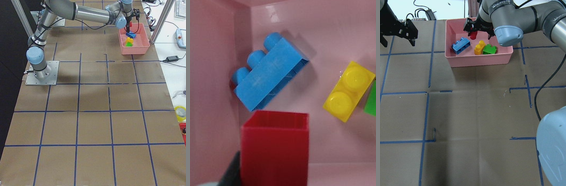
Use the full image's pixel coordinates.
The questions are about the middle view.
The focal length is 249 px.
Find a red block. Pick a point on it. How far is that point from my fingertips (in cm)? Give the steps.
Where the fingertips would meet: at (324, 155), depth ≈ 16.0 cm
Red block: at (273, 151), depth ≈ 11.8 cm
Forward = object depth - fingertip depth = 11.8 - 16.0 = -4.2 cm
Right of the fingertips ≈ -2.7 cm
Down from the fingertips ≈ -1.7 cm
Total distance = √(forward² + right² + down²) = √((-4.2)² + (-2.7)² + (-1.7)²) = 5.3 cm
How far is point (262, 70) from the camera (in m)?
0.305
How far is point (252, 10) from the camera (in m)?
0.345
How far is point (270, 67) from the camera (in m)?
0.303
